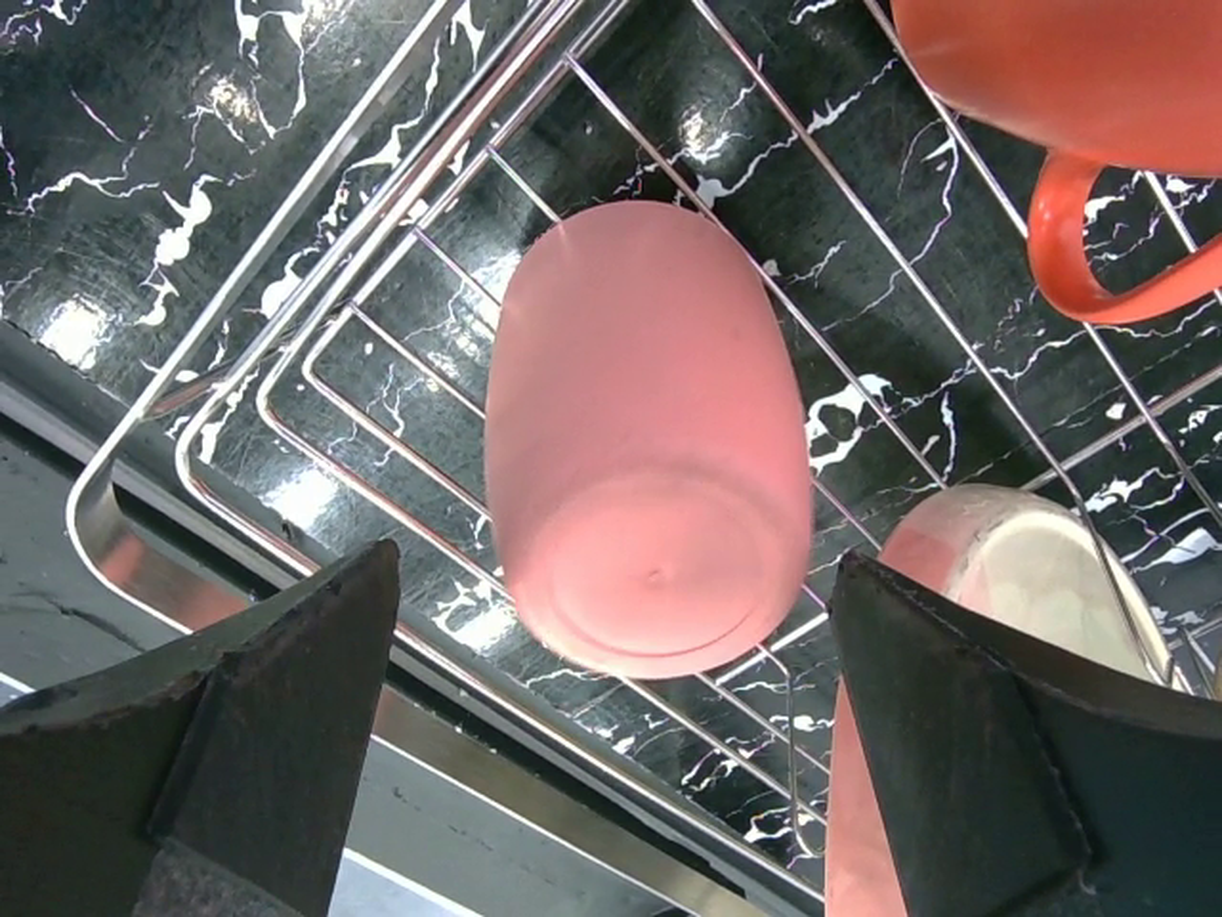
Prompt: How long is the pink mug located at 646,467 in reality?
Response: About 10.1 centimetres

Prompt: Is the width of the pink mug located at 646,467 above 8 centimetres? Reply YES or NO.
Response: NO

Prompt: What's the range from the camera to the dish rack located at 541,58?
Response: About 20.2 centimetres

Prompt: How far is the orange mug located at 1100,81 from me, looking through this camera?
Response: About 11.2 centimetres

